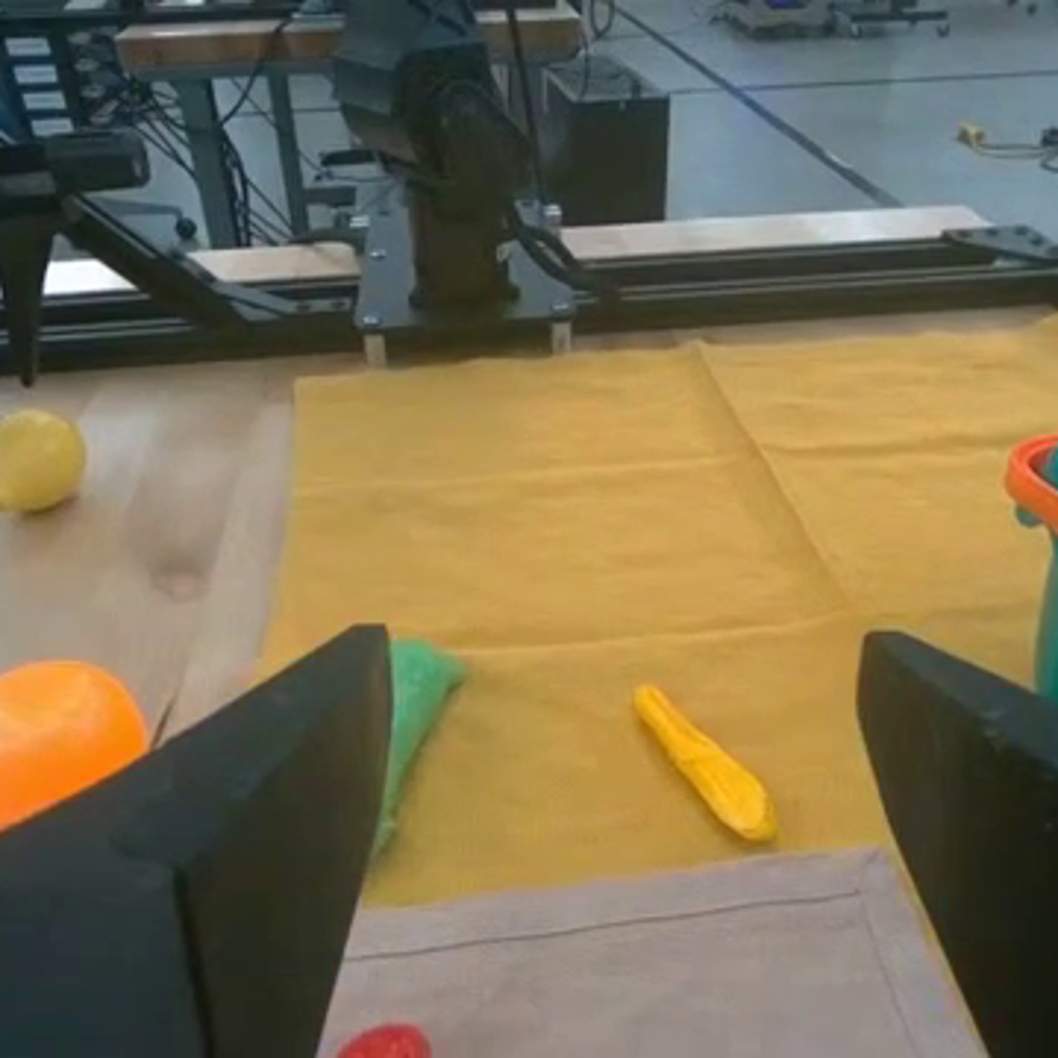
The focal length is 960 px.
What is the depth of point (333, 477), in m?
0.442
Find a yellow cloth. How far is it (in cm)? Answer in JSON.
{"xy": [624, 518], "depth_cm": 41.0}
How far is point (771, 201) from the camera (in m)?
3.057
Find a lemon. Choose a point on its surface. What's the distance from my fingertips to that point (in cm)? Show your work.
Where the fingertips would meet: pixel (639, 685), depth ≈ 10.9 cm
Lemon: pixel (30, 451), depth ≈ 40.7 cm
Forward = object depth − fingertip depth = 40.7 − 10.9 = 29.8 cm
Right of the fingertips ≈ -23.1 cm
Down from the fingertips ≈ -4.9 cm
Straight-line distance = √(forward² + right² + down²) = √(29.8² + (-23.1)² + (-4.9)²) = 38.0 cm
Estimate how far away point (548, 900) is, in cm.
26.3
